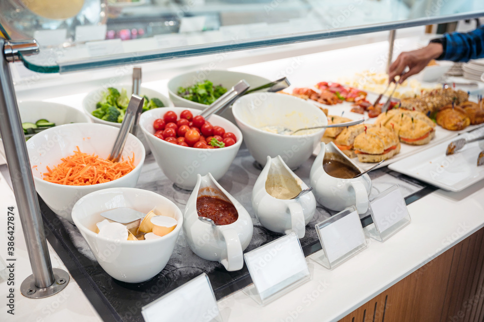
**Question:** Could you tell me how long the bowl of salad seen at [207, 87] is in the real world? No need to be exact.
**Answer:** approx. 10 in

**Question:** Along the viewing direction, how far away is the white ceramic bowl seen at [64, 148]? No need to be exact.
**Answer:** approx. 42 in

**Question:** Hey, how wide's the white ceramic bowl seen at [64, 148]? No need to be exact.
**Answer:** approx. 9 in

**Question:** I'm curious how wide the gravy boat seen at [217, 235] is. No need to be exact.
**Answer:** approx. 4 in

